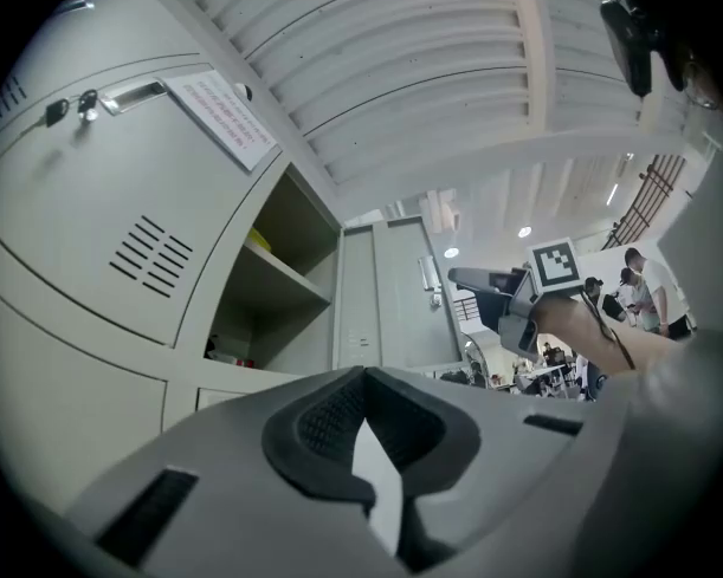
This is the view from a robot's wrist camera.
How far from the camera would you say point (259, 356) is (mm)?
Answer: It's roughly 517mm from the lens.
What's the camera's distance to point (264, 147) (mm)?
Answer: Close to 266mm.
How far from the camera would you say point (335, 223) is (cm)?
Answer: Approximately 52.1cm.
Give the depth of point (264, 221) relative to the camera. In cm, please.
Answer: About 47.8cm.
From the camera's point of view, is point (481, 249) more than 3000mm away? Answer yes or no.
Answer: yes
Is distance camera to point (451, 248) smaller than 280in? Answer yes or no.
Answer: yes
